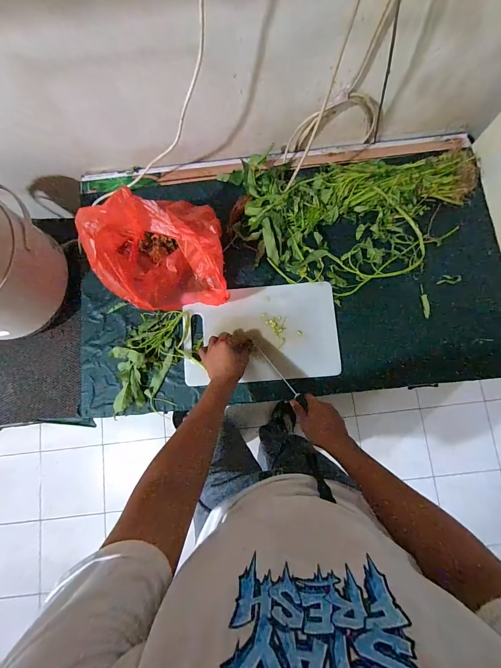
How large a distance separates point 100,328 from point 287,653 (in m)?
0.700

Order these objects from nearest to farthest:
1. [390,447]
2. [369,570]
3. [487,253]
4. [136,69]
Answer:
[369,570] < [136,69] < [487,253] < [390,447]

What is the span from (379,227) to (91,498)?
5.688 feet

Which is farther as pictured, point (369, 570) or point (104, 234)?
point (104, 234)

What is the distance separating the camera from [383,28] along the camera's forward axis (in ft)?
1.819

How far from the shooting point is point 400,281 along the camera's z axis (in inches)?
29.52

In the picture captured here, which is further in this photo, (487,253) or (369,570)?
(487,253)

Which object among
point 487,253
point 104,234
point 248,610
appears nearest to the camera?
point 248,610

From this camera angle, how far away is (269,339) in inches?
28.20

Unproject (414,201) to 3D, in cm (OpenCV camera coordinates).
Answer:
(41.1, -33.4, 75.3)

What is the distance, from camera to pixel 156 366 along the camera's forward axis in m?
0.710

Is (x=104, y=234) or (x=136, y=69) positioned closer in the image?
(x=104, y=234)

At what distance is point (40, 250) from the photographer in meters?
0.707

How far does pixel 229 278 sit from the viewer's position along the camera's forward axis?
755 mm

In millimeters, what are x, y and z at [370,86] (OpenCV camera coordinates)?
(263, -542, 656)

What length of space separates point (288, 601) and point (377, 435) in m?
1.272

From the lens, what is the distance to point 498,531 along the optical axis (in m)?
1.323

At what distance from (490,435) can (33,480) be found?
214.4cm

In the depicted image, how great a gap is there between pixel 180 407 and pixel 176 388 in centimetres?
4.6

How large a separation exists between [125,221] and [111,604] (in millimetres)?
562

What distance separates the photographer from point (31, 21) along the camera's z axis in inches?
21.67

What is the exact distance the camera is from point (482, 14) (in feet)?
1.796

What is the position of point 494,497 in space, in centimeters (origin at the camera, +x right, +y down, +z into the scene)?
(109.3, 73.1, 134.3)
